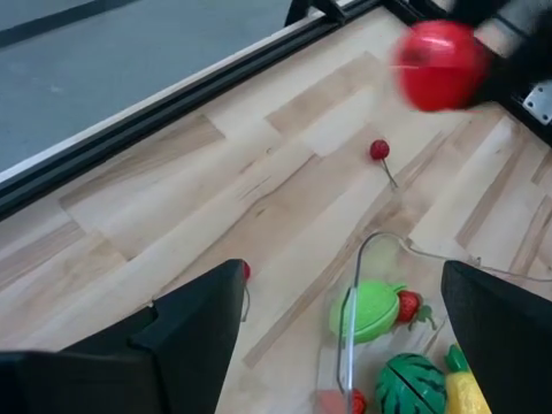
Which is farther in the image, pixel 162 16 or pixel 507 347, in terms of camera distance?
pixel 162 16

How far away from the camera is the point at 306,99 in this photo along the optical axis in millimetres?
478

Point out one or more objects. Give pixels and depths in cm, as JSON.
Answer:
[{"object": "apple", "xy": [439, 66], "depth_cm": 21.9}]

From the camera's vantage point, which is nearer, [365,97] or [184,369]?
[184,369]

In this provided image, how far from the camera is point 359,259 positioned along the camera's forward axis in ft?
1.28

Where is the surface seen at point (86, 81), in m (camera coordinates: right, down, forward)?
(-0.689, -0.461, 1.433)

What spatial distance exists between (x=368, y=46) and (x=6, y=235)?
50.4cm

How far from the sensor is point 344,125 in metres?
0.47

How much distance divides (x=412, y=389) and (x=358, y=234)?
0.551 feet

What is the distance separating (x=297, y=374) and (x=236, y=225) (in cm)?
15.1

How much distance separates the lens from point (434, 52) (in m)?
0.22

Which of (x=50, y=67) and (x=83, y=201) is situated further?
(x=50, y=67)

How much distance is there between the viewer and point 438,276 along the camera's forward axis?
40.2 cm

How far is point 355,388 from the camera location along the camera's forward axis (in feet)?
1.02

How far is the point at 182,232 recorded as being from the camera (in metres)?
0.36

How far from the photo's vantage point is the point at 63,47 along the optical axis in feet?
4.85

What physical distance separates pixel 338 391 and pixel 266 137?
0.28 metres

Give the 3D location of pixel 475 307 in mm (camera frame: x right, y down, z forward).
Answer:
(47, 24, 84)
